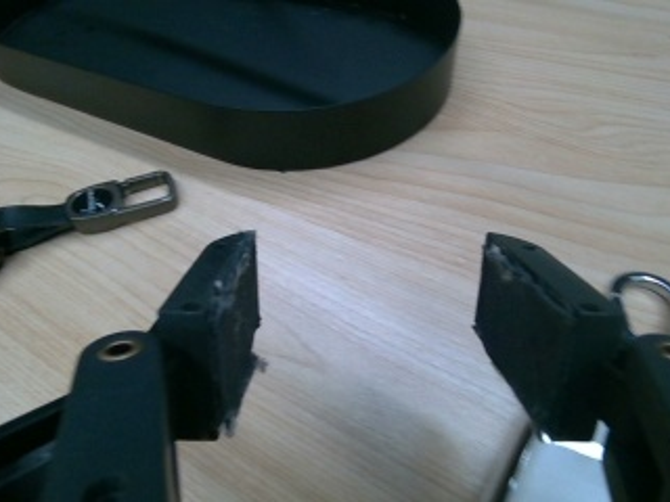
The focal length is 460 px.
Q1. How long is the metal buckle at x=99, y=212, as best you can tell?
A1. Somewhere around 4.1 centimetres.

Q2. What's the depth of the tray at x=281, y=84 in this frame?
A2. Estimated at 23.4 centimetres.

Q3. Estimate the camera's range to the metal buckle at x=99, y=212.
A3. 17.5 centimetres, roughly.

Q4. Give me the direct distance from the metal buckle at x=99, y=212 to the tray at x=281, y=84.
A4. Close to 11.2 centimetres.

